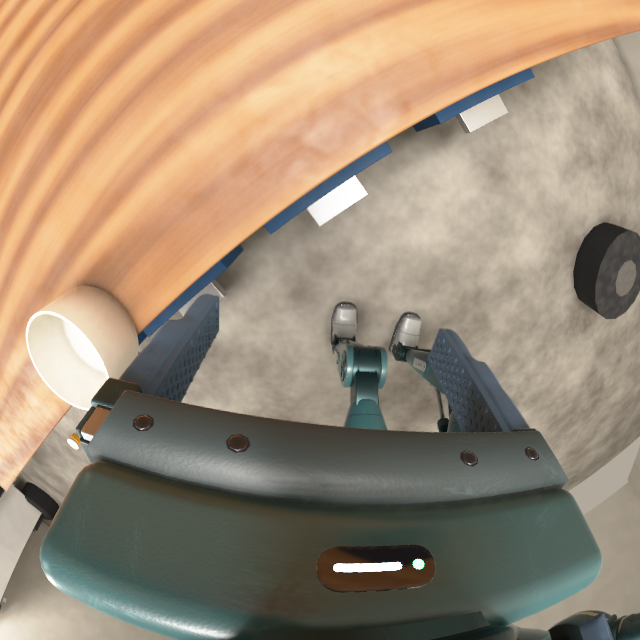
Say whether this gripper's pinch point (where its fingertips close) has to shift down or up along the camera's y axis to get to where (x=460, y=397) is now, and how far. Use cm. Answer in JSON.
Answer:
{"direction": "down", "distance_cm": 2.8}

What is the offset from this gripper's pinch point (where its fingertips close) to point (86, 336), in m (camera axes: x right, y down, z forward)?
(-0.177, 0.007, 0.031)

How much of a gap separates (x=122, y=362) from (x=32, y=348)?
3.90 inches

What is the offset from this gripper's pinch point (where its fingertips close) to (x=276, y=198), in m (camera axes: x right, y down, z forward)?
(-0.035, -0.088, 0.048)

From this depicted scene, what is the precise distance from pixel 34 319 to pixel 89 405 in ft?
0.302

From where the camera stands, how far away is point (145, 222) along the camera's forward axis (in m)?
0.205

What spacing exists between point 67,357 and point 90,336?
10.4cm

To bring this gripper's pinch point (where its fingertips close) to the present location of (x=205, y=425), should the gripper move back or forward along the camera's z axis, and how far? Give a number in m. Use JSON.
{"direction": "back", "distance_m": 0.094}

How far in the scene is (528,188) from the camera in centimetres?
94.2

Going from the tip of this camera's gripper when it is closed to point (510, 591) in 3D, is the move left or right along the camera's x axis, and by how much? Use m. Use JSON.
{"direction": "right", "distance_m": 0.027}

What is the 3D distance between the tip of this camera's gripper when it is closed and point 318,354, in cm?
112.5

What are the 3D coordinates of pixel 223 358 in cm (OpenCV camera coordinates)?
(-41.2, 16.5, 127.9)

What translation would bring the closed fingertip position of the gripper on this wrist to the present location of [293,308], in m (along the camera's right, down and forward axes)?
(-0.105, -0.048, 1.022)

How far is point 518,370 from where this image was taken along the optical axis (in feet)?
4.373

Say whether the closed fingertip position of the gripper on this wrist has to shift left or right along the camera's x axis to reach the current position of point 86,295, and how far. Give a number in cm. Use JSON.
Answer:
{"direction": "left", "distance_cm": 20.0}

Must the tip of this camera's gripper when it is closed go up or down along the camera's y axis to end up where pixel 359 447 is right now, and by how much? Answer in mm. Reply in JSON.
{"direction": "down", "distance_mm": 22}

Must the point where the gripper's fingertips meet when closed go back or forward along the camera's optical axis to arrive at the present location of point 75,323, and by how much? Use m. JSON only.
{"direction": "forward", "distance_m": 0.028}

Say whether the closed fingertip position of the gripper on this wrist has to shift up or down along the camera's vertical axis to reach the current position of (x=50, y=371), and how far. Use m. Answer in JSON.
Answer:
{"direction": "down", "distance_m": 0.044}

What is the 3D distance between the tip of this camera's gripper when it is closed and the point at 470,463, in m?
0.102

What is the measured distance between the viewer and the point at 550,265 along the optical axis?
108.2 centimetres
